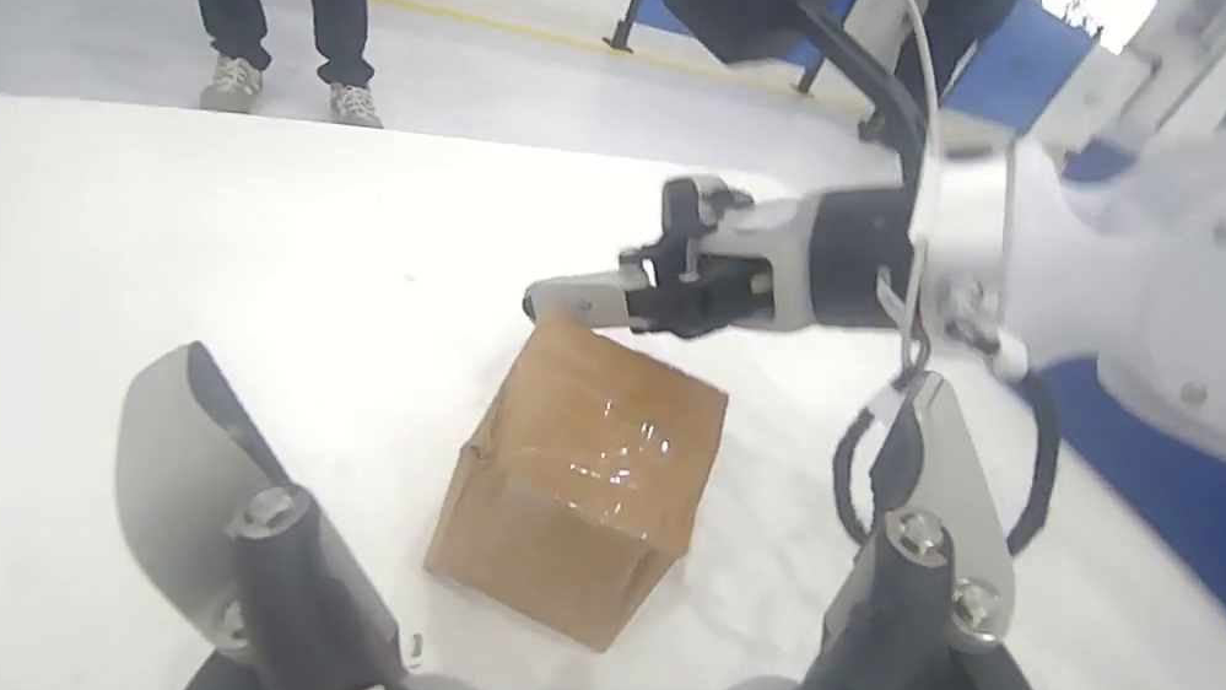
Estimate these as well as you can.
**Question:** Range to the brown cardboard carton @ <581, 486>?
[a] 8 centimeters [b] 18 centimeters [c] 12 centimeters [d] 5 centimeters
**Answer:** b

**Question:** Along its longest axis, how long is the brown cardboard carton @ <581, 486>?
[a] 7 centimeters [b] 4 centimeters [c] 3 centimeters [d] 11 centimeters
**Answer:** d

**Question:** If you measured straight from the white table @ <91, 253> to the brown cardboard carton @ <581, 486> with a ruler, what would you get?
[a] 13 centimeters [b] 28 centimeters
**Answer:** b

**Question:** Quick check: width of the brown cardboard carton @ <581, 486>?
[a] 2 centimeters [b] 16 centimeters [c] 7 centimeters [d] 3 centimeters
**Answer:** c

